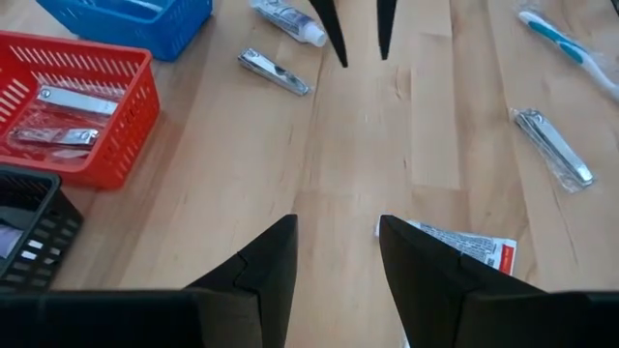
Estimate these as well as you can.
Q: Gripper-to-red basket at (117, 116) alignment offset, please. (in centimeters) Say it as you would aloud.
A: fifteen centimetres left, then two centimetres up
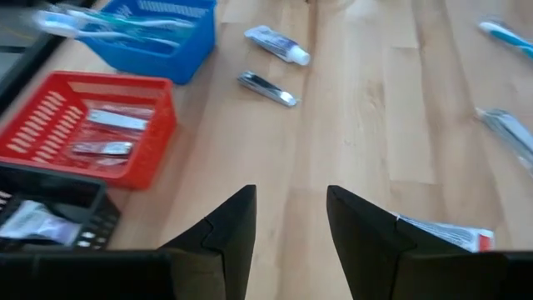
Q: Gripper-to-blue basket at (159, 37) alignment offset, please. (in centimeters) Say it as you would aloud.
A: sixteen centimetres left, then eight centimetres up
